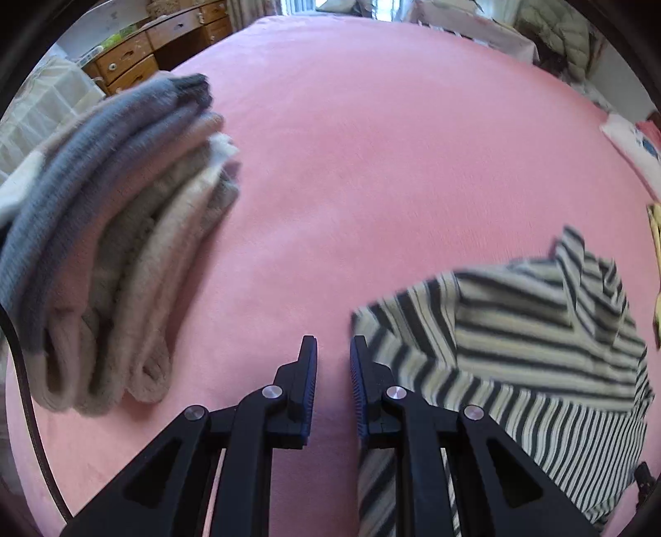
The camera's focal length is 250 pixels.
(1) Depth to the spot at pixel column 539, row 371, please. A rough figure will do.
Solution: approx. 0.11 meters
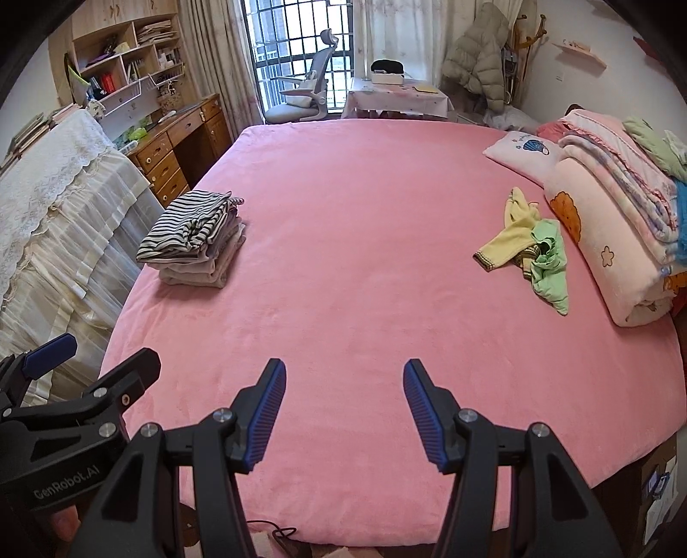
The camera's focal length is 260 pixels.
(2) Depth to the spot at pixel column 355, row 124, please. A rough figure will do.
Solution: approx. 1.15 meters
